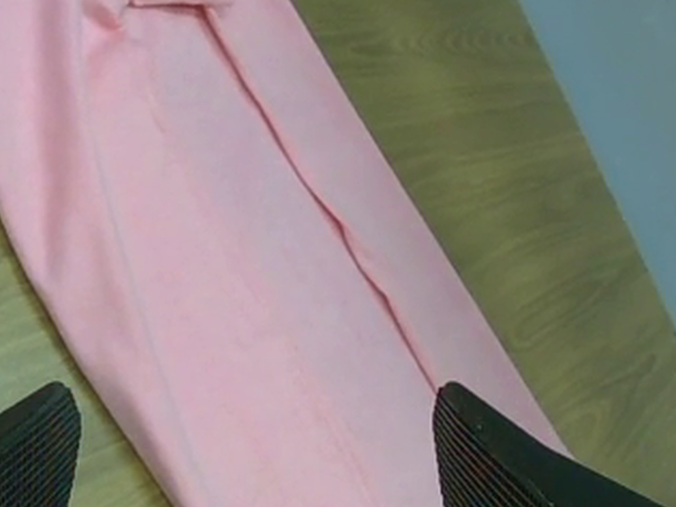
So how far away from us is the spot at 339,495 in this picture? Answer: 38.8 centimetres
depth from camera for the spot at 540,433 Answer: 52.5 centimetres
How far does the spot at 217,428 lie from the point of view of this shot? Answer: 35.3 centimetres
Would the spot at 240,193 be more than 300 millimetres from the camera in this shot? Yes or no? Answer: yes
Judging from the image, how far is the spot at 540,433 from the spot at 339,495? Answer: 18.6 centimetres
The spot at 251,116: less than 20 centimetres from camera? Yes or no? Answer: no
